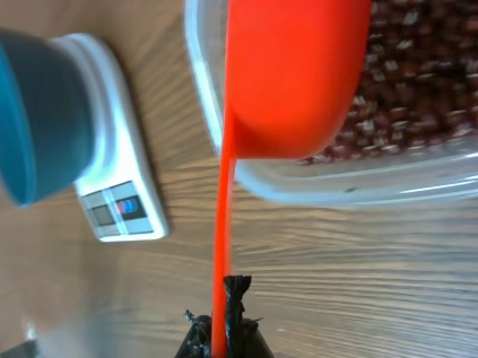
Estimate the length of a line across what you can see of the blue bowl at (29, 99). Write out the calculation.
True size ≈ 13.9 cm
Edge pixels: (8, 29), (58, 191)
Apparent size = √((58 − 8)² + (191 − 29)²) = 170 px
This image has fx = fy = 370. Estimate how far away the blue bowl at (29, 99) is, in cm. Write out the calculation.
Distance = focal length × true size / apparent size = 370 × 13.9 / 170 = 30.3 cm
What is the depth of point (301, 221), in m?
0.245
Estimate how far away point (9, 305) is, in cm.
104.3
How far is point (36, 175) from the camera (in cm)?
30.3
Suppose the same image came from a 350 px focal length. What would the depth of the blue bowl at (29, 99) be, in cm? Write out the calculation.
Distance = focal length × true size / apparent size = 350 × 13.9 / 170 = 28.6 cm
